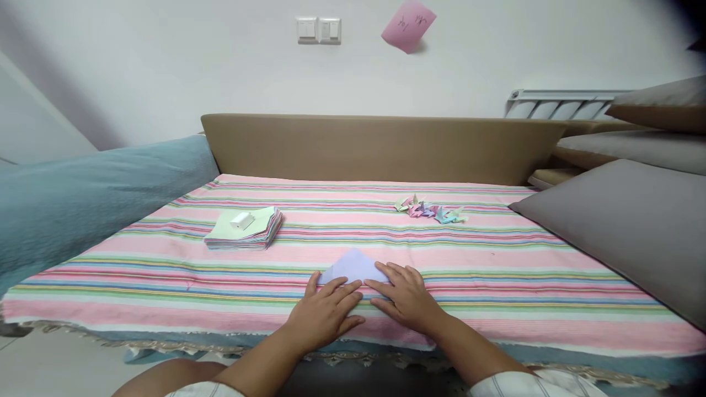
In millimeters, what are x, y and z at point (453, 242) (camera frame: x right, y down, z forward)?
(278, 147, 455)

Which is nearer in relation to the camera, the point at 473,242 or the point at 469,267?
the point at 469,267

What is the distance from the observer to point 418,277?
1.135 feet

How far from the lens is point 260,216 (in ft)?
1.587

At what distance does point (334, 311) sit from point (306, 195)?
510 millimetres

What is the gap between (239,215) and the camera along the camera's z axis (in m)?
0.452

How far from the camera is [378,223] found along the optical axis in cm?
55.2

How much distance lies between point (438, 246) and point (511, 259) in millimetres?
156

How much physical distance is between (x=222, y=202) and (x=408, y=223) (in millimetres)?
663

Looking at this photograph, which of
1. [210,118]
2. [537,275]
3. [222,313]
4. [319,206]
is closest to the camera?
[222,313]

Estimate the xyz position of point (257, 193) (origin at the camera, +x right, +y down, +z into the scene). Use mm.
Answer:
(-351, -31, 697)

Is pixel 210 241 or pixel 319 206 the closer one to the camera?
pixel 210 241

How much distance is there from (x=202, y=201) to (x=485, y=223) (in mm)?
969

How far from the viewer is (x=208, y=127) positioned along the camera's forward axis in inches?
30.33

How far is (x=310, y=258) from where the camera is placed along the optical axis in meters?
0.400

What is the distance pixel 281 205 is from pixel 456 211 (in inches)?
22.64

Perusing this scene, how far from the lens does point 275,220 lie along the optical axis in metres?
0.474

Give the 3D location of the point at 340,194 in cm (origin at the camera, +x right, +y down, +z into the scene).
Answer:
(-2.3, -2.9, 72.4)

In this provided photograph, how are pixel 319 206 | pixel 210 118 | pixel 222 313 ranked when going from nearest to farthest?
pixel 222 313
pixel 319 206
pixel 210 118

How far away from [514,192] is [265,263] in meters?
1.018

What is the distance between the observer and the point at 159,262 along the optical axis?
1.279 feet

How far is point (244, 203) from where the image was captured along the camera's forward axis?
2.125ft
